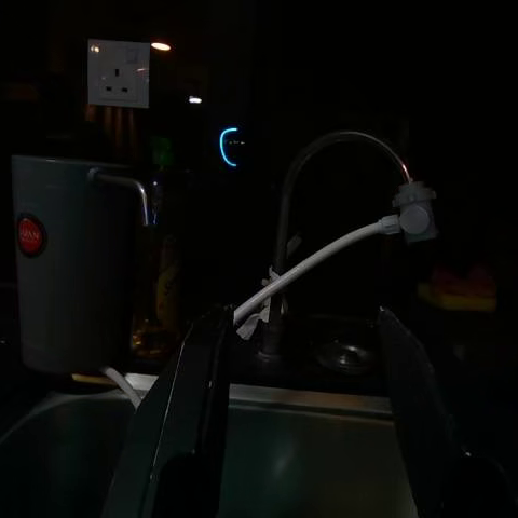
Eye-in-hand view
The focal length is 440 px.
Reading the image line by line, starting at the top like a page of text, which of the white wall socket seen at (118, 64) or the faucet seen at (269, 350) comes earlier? the white wall socket
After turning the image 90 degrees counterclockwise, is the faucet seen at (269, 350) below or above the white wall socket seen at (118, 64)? above
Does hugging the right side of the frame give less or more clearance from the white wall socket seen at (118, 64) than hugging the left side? more
